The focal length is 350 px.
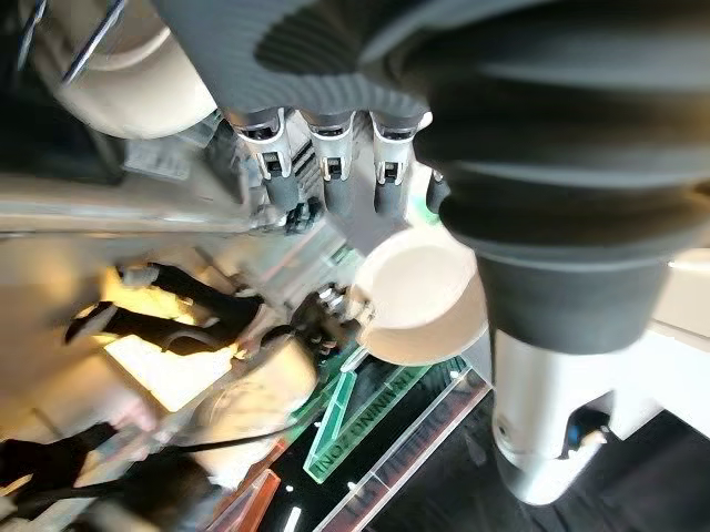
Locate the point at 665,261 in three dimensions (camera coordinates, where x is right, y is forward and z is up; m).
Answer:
(0.053, 0.061, 0.004)

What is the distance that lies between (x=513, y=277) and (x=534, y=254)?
0.044 feet

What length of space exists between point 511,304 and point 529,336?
0.010 m

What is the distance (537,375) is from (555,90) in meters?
0.071

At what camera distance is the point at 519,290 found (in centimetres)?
7.6

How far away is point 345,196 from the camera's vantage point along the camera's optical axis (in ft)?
0.626

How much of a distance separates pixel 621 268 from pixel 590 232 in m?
0.010

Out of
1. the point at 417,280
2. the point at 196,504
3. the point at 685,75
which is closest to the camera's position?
the point at 685,75

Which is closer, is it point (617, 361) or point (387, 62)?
point (387, 62)

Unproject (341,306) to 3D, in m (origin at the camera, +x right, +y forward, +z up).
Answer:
(-0.025, 0.400, -0.024)

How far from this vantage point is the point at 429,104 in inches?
2.43

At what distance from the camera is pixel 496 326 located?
93 millimetres

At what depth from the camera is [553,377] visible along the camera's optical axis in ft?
0.296

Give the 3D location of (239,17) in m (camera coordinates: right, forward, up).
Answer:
(-0.022, 0.063, 0.048)

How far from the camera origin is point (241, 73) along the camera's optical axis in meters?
0.078

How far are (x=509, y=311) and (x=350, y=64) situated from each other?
65 mm

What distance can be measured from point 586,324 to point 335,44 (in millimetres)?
75

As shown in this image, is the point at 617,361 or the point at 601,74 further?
the point at 617,361

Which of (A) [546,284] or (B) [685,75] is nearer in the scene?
(B) [685,75]

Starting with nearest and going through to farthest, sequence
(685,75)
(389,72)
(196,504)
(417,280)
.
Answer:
1. (685,75)
2. (389,72)
3. (196,504)
4. (417,280)

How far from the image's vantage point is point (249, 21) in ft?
0.207

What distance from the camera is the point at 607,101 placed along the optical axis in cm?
4.7

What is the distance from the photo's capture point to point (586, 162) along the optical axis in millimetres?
50
